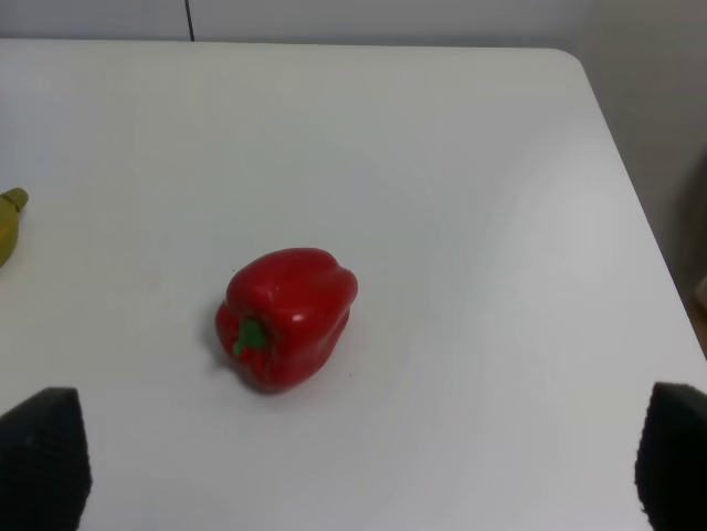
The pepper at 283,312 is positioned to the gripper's left.
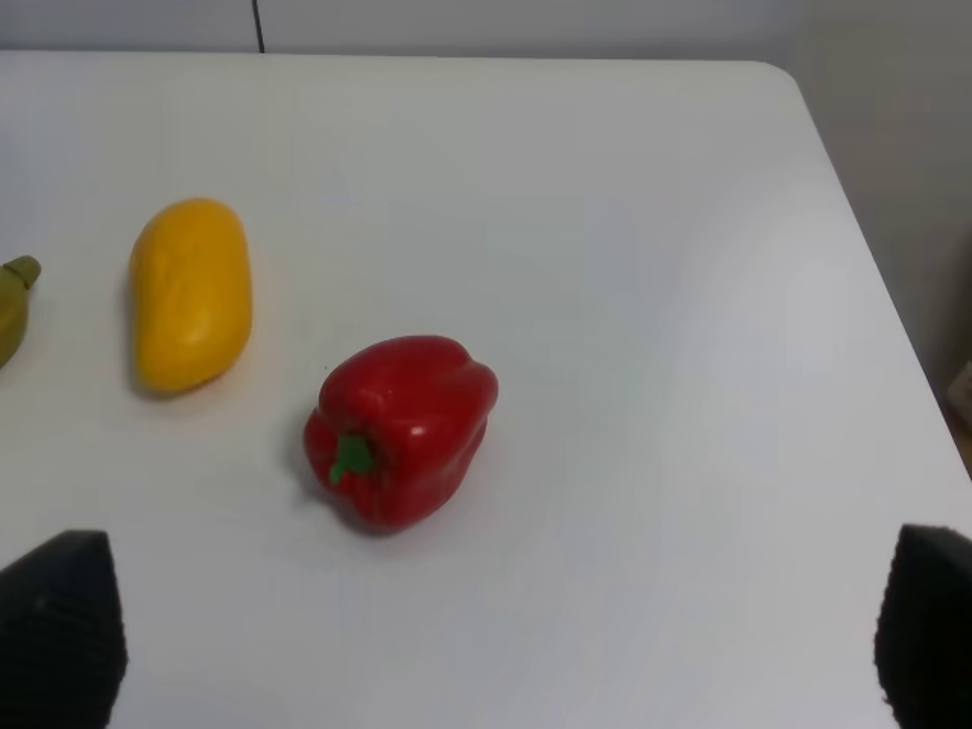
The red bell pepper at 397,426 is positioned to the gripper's left.
